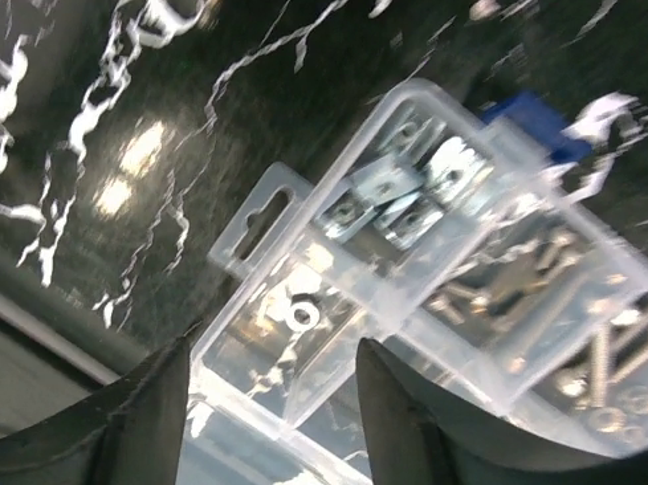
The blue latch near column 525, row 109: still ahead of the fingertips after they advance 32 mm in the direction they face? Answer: Yes.
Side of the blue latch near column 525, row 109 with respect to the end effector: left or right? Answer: Right.
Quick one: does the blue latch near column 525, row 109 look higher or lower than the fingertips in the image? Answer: Higher.
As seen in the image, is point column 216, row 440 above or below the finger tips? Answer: Below.
